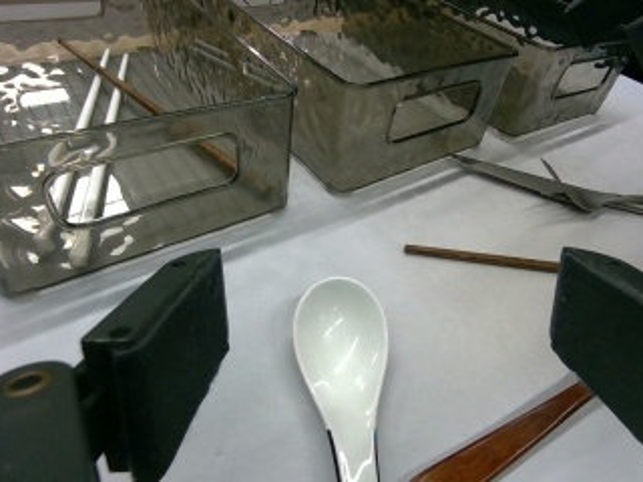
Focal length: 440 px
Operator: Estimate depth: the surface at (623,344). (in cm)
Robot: 6.8 cm
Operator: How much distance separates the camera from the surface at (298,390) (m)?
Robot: 0.186 m
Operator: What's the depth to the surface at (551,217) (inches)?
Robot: 11.4 in
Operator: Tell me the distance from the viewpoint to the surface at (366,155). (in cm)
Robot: 27.1 cm
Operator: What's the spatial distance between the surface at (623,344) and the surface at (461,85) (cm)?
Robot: 24.5 cm
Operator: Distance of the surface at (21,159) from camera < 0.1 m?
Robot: No
